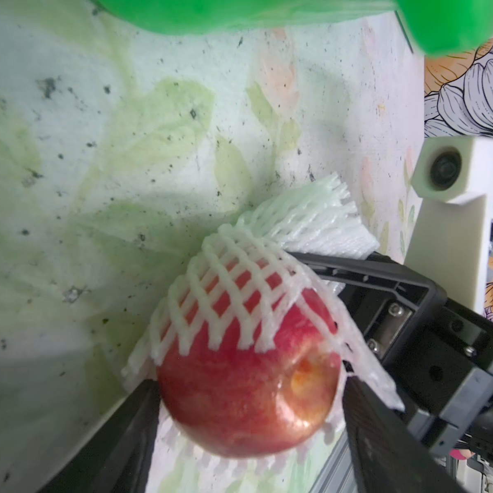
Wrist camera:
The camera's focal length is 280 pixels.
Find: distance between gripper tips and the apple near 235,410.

20 mm

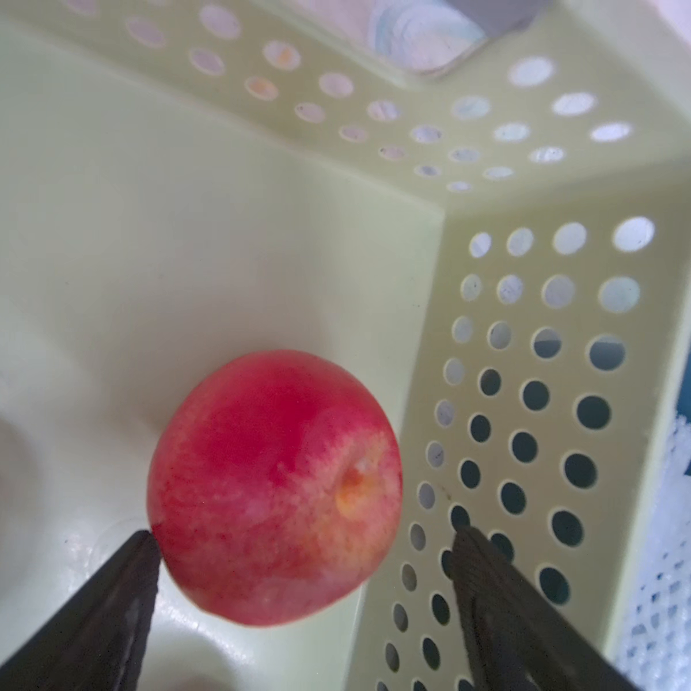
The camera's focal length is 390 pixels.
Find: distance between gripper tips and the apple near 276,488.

26 mm

